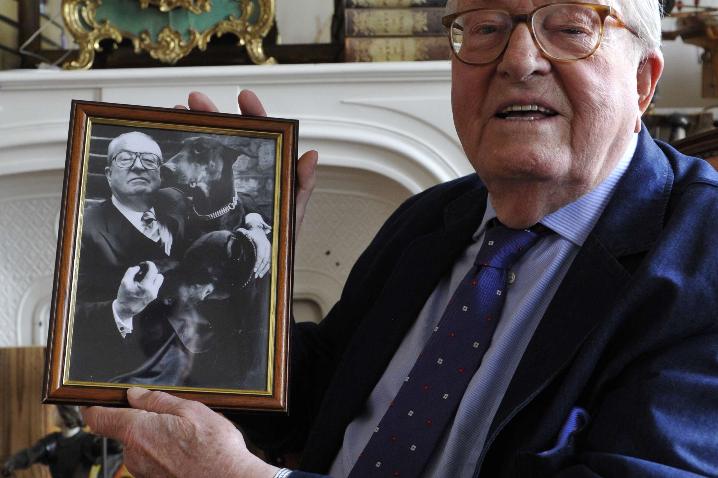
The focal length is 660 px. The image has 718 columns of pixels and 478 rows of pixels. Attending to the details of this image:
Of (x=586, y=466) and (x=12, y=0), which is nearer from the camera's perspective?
(x=586, y=466)

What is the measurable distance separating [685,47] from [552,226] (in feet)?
5.12

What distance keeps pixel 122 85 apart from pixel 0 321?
1030 millimetres

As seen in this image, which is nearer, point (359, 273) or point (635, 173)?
point (635, 173)

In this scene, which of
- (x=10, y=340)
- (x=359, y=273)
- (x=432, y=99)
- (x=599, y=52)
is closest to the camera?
(x=599, y=52)

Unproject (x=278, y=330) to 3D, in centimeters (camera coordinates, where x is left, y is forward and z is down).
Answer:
(11, 88, 12)

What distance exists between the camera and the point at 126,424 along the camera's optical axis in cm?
83

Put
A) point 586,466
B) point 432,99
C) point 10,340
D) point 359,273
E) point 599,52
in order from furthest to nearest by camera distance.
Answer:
1. point 10,340
2. point 432,99
3. point 359,273
4. point 599,52
5. point 586,466

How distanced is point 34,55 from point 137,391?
1725 millimetres

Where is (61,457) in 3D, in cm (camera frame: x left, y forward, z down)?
(93, 205, 68)

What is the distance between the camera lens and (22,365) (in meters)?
2.16

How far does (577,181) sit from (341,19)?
133cm

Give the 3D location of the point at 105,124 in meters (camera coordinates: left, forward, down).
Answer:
(0.35, 0.90, -0.16)

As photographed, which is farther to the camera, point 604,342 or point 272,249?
point 272,249

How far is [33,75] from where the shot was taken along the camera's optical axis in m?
1.91

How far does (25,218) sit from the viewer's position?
2293 millimetres

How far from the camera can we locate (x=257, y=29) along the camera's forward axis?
1.97 metres

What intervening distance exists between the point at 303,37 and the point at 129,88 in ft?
2.03

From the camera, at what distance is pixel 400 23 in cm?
193

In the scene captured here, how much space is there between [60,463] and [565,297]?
1812mm

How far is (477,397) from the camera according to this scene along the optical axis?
866 millimetres

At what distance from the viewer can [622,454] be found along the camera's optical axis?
0.70 m

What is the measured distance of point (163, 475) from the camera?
0.83 metres
